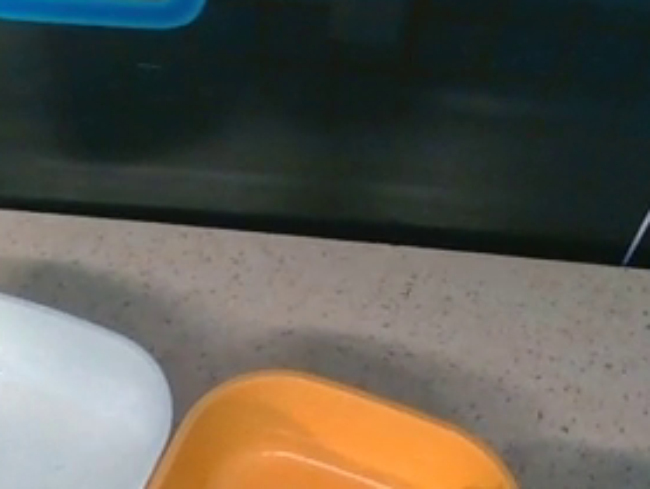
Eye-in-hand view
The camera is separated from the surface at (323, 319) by 543 millimetres.
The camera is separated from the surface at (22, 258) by 554 millimetres.
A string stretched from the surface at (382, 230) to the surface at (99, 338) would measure 208 millimetres.
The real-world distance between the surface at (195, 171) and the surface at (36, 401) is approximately 166 millimetres.
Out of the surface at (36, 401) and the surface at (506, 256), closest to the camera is the surface at (36, 401).
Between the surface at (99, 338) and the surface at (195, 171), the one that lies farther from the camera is the surface at (195, 171).
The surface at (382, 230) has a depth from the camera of 585 millimetres.
